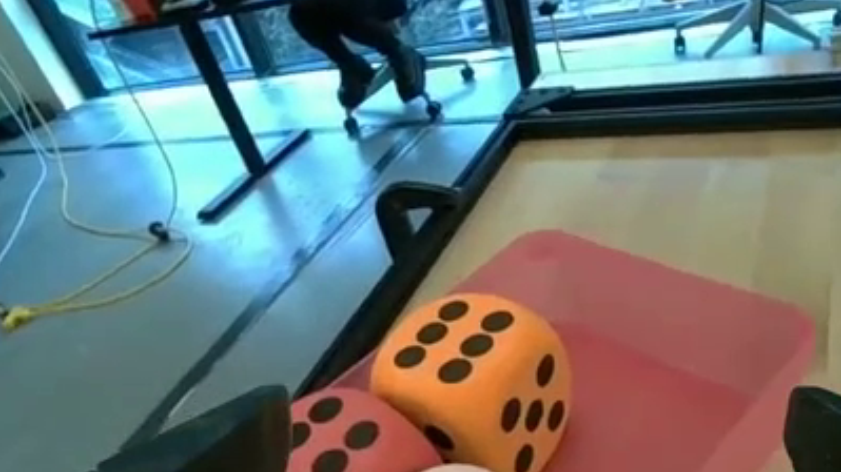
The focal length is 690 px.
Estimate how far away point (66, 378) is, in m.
2.111
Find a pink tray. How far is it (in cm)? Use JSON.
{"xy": [688, 350], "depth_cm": 40.5}
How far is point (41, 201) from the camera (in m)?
3.373
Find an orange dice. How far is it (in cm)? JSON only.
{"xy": [473, 361], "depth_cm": 32.6}
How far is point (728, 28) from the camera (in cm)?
252.6
